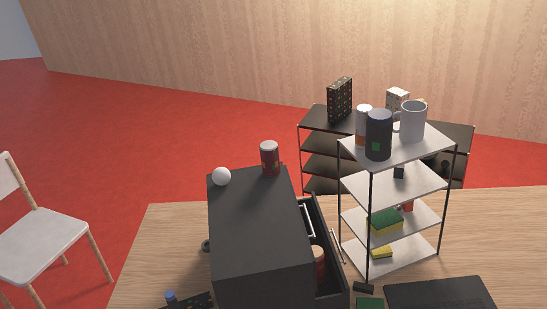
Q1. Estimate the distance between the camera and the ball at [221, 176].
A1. Close to 4.9 ft.

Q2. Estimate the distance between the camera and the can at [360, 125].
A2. Close to 4.2 ft.

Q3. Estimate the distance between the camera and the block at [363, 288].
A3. Close to 4.8 ft.

